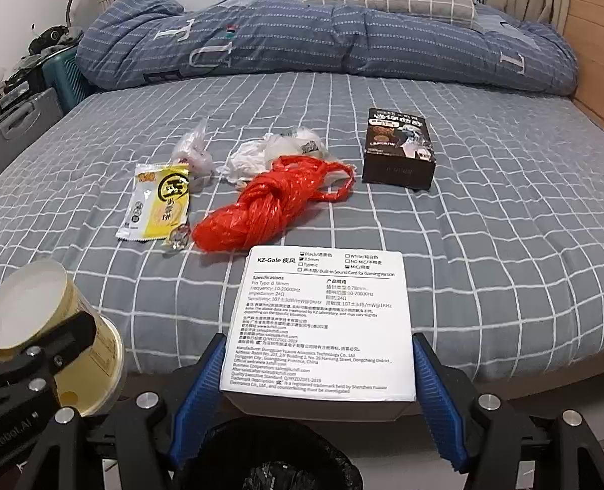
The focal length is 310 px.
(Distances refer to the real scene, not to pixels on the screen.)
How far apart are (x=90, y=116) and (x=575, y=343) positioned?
1.20 metres

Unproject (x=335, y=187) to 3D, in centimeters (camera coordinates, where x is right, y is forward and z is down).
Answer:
(4.1, 37.6, -7.1)

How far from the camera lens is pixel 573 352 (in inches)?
9.05

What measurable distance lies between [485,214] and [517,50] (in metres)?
0.87

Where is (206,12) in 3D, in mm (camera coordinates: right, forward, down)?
(-317, 754, -750)

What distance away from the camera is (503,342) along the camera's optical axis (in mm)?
238

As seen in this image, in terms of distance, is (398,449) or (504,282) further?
(398,449)

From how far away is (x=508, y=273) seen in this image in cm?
27.2

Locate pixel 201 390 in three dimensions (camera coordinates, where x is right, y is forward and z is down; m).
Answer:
(-0.030, 0.080, 0.042)

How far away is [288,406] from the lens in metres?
0.10

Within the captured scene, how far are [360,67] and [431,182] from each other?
0.60 meters

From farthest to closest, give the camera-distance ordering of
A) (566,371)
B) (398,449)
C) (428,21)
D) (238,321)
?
(428,21) → (398,449) → (566,371) → (238,321)

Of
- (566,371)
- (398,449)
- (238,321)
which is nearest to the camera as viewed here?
(238,321)

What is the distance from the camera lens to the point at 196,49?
2.579 ft

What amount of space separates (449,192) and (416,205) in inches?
2.58

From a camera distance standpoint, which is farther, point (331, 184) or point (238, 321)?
point (331, 184)

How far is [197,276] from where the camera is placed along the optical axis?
0.28 m

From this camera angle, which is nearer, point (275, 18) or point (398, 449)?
point (398, 449)

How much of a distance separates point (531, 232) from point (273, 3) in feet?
3.00

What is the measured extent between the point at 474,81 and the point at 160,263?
3.396 ft

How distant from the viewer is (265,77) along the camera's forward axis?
802mm

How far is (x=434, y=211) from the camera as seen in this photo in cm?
34.2

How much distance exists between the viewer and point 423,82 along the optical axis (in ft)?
2.58
